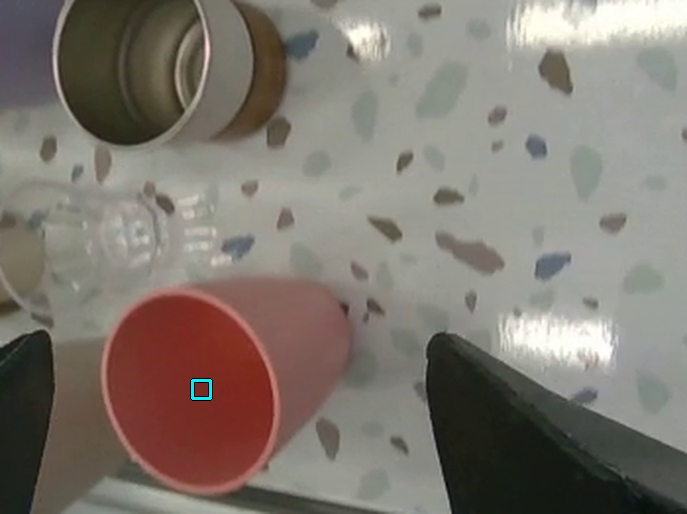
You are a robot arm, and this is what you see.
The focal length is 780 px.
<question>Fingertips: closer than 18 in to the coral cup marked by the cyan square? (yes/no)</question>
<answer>Yes.</answer>
